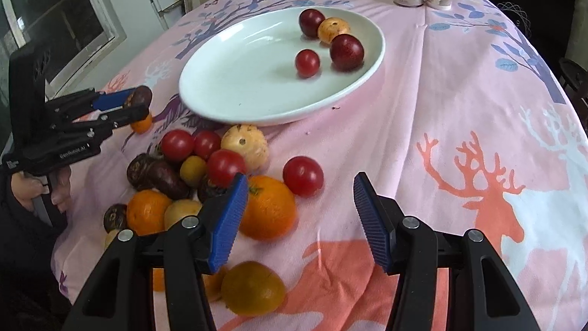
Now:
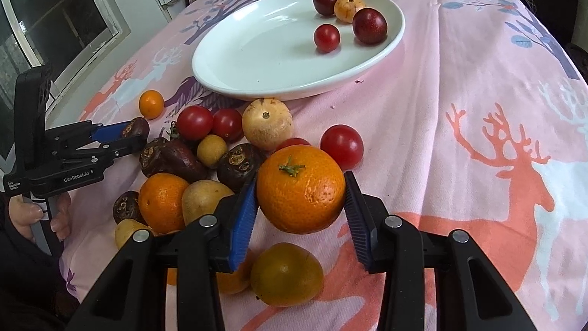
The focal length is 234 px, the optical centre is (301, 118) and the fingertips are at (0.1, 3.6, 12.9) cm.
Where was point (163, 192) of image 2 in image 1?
[148, 207]
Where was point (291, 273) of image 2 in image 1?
[256, 288]
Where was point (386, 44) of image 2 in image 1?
[364, 71]
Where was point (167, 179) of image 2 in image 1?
[152, 196]
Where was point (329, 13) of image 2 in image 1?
[313, 35]
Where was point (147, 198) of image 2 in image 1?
[134, 212]
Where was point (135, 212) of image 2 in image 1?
[123, 223]
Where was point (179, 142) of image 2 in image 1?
[163, 163]
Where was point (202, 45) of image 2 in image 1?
[189, 64]
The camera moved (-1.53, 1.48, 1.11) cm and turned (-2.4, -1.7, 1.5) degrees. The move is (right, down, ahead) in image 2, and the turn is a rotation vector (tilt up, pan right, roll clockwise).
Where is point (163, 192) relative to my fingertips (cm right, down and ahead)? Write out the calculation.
Match in image 1: (148, 207)
Lens distortion: too large to triangulate
Depth ≈ 13.4 cm
Right of the camera ≈ -9.5 cm
Down from the camera ≈ 5.0 cm
From the fingertips = (right, down, depth) − fingertips = (-9.5, 5.0, 13.4) − (0.1, 3.6, 12.9) = (-9.6, 1.4, 0.5) cm
Is that point where the fingertips would close? no
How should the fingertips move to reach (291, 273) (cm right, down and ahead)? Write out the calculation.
Match in image 1: (256, 288)
Lens distortion: too large to triangulate
Depth ≈ 9.4 cm
Right of the camera ≈ -0.5 cm
Down from the camera ≈ 7.4 cm
From the fingertips = (right, down, depth) − fingertips = (-0.5, 7.4, 9.4) − (0.1, 3.6, 12.9) = (-0.6, 3.8, -3.5) cm
Is that point where the fingertips would close? no
